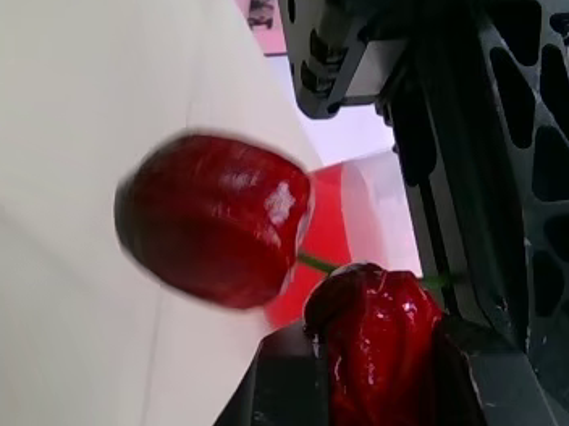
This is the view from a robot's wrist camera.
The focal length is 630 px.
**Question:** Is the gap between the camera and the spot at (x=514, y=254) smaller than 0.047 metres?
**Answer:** no

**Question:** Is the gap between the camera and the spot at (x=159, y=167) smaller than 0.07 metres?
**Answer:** no

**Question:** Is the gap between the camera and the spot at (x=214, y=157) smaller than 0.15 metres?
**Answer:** yes

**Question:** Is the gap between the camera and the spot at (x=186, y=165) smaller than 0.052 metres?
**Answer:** no

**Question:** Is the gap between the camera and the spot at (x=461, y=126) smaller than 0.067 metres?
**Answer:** no

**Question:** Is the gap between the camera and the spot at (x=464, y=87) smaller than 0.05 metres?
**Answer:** no

